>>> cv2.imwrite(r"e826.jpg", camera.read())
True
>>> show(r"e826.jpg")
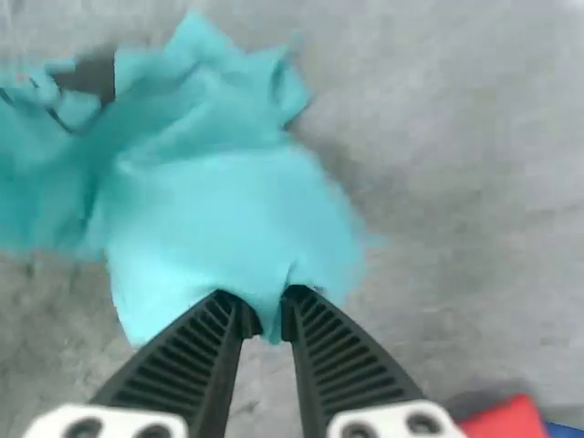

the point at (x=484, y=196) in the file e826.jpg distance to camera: 27.5 centimeters
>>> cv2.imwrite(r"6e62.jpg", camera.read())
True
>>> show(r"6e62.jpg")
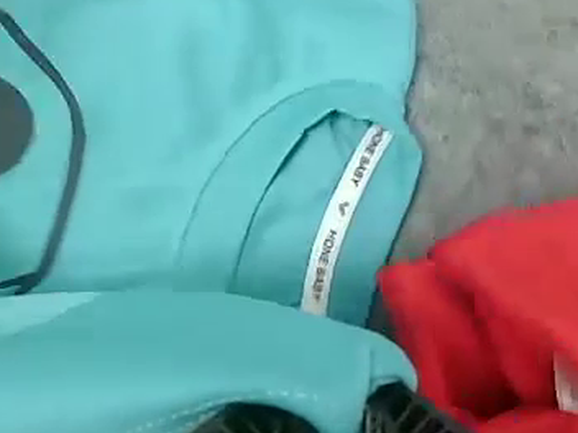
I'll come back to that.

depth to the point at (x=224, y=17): 27.6 centimeters
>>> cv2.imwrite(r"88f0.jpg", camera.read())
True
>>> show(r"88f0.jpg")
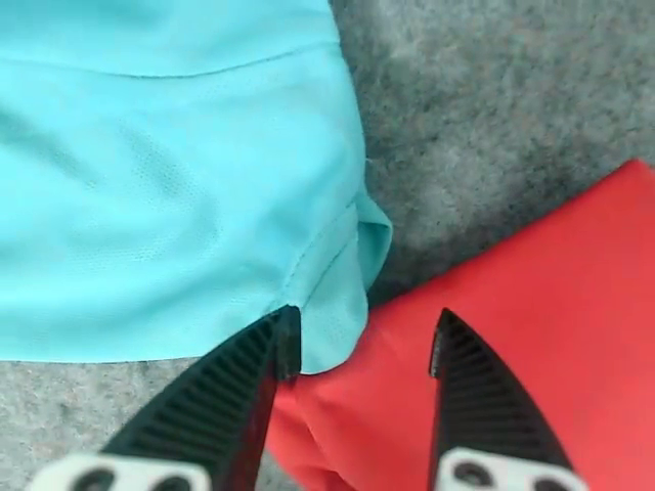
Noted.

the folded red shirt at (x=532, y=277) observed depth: 14.7 centimeters
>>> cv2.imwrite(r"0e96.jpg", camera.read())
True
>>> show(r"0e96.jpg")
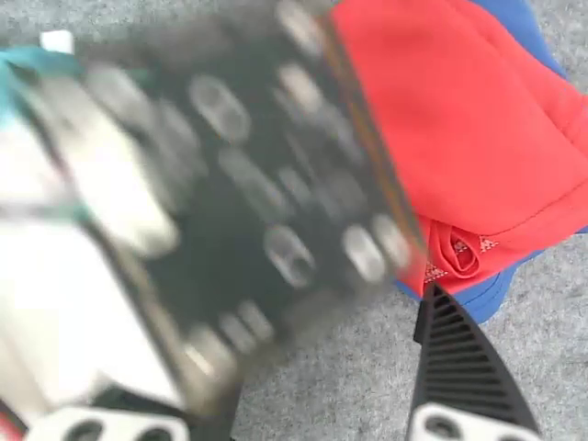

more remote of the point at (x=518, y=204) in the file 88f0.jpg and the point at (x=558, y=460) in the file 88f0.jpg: The point at (x=518, y=204) in the file 88f0.jpg
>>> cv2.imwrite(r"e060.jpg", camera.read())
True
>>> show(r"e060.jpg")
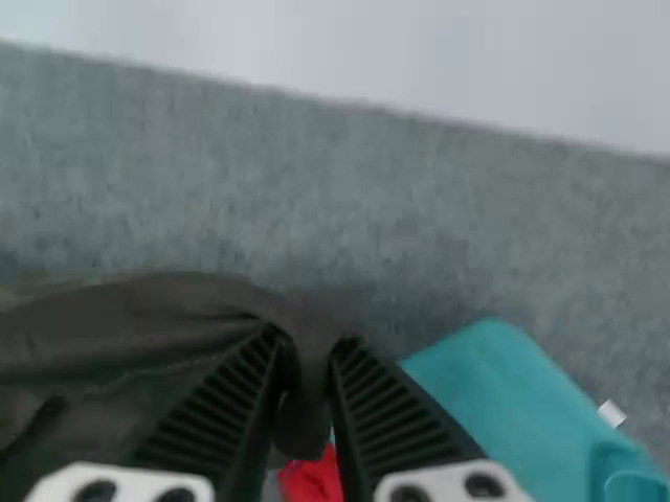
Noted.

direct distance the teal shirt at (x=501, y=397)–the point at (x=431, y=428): 21.7 centimeters
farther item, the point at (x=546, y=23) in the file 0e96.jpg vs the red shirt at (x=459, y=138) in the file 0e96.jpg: The point at (x=546, y=23) in the file 0e96.jpg
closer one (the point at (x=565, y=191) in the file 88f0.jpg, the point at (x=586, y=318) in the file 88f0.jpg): The point at (x=586, y=318) in the file 88f0.jpg
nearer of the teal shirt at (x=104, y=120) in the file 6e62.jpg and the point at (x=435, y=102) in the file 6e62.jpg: The teal shirt at (x=104, y=120) in the file 6e62.jpg
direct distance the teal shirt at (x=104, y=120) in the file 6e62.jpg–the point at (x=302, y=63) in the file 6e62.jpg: 7.1 centimeters
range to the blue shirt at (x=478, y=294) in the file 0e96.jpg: 23.9 centimeters
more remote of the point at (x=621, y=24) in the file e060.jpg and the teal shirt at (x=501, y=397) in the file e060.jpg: The point at (x=621, y=24) in the file e060.jpg
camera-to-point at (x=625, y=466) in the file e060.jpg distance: 25.3 centimeters
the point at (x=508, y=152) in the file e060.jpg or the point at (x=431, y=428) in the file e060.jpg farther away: The point at (x=508, y=152) in the file e060.jpg
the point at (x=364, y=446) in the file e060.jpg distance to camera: 8.8 centimeters
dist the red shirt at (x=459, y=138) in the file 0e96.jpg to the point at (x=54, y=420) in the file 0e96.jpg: 16.8 centimeters
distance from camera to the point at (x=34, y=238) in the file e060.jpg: 34.4 centimeters
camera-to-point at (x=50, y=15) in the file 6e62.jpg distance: 26.7 centimeters
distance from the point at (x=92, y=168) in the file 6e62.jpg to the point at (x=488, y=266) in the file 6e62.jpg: 13.3 centimeters
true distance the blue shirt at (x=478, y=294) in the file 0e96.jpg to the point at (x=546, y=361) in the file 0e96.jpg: 8.4 centimeters
